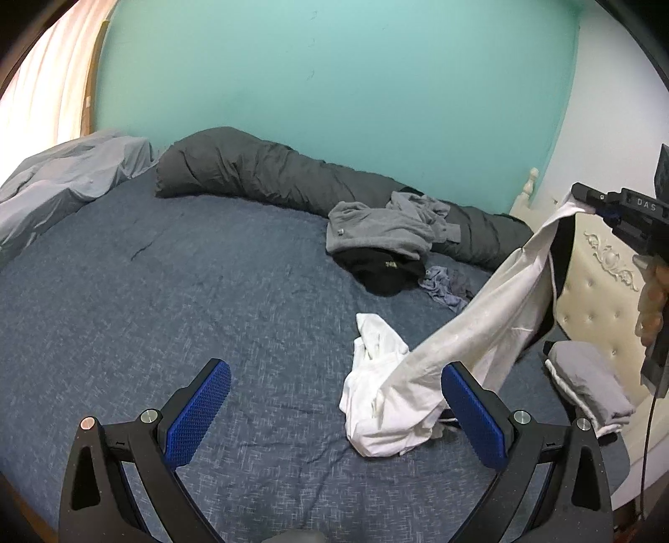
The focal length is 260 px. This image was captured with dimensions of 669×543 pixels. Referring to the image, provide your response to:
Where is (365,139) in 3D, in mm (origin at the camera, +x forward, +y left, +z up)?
(1076, -144, 684)

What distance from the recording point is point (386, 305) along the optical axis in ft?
2.118

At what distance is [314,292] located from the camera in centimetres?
59.7

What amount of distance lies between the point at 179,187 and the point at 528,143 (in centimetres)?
176.0

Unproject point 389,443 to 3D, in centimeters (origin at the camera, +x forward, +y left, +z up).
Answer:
(31.2, -7.9, -22.8)

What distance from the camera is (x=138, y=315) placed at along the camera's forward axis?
368 mm

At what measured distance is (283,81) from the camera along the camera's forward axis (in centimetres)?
86.1

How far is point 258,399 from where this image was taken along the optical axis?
35.4 centimetres

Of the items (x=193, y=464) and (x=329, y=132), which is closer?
(x=193, y=464)

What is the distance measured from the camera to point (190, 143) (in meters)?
0.698

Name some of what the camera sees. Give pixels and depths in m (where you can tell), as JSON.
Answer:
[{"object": "bed", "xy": [126, 293], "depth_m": 0.388}, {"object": "white garment", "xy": [481, 326]}, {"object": "padded headboard", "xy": [602, 301]}]

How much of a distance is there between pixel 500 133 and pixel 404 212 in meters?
0.911

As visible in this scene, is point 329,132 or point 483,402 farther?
point 329,132

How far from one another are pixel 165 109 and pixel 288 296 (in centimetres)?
113.0

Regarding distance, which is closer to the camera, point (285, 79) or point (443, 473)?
point (443, 473)

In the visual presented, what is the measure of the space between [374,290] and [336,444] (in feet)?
1.377

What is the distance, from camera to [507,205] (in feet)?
4.106

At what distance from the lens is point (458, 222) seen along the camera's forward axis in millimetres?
1006
